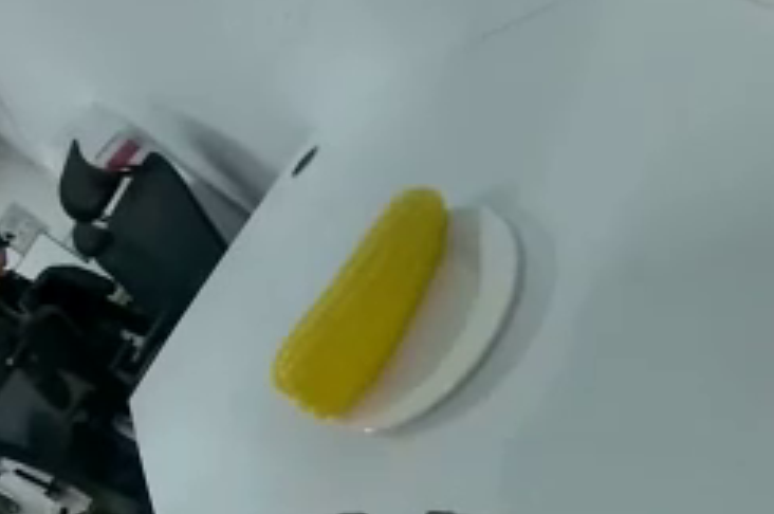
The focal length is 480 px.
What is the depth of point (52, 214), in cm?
441.0
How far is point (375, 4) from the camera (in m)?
0.57
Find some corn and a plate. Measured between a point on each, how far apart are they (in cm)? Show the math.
Corn: pixel (363, 303), depth ≈ 27.7 cm
Plate: pixel (471, 309), depth ≈ 25.9 cm
Gap in the image plane ≈ 6.0 cm
Depth gap = 27.7 − 25.9 = 1.8 cm
Straight-line distance = √(gap in the image plane² + depth gap²) = √(6.0² + 1.8²) = 6.3 cm
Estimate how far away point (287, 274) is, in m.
0.53
